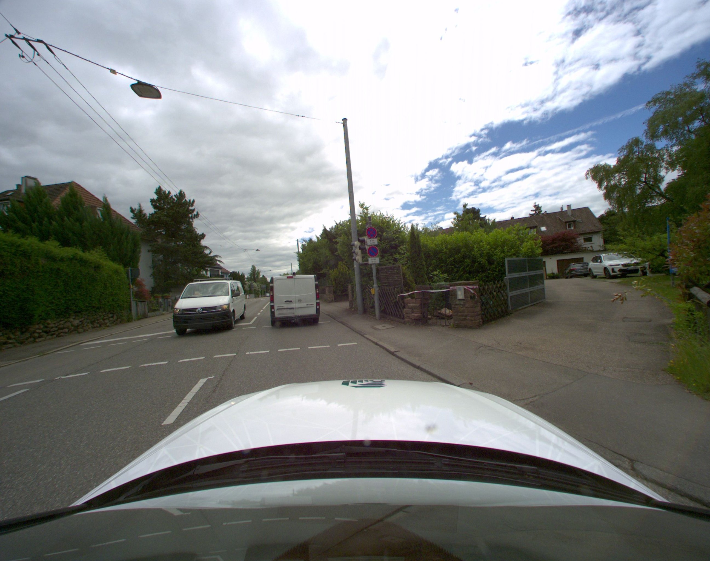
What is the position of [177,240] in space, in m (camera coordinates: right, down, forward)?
(-18.85, -3.90, 27.37)

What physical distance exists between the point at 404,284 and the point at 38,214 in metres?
24.2

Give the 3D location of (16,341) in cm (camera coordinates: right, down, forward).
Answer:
(-1231, 223, 950)

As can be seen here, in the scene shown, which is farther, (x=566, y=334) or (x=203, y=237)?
(x=203, y=237)

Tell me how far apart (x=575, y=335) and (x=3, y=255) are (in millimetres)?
16257

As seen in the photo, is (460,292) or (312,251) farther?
(312,251)

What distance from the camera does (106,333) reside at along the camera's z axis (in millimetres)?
11922

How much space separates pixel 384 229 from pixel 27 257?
13369 mm

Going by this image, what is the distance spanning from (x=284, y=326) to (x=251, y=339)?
2.25 m

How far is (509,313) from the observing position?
8244mm

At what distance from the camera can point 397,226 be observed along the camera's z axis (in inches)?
508

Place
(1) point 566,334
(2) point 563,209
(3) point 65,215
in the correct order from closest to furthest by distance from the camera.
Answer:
(1) point 566,334, (3) point 65,215, (2) point 563,209

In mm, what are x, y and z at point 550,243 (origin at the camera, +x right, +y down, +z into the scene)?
(26910, -4885, 37524)

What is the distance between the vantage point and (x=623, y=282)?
526 inches

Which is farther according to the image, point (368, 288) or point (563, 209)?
point (563, 209)

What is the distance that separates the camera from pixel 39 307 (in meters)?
10.2

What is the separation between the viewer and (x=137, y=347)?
782cm

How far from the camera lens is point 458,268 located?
10866 mm

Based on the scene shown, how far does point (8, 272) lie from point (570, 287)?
23468 millimetres

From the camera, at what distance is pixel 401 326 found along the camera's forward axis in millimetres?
7950

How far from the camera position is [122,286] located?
1542cm

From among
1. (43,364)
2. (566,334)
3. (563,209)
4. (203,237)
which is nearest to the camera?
(566,334)

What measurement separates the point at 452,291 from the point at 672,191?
2612 centimetres
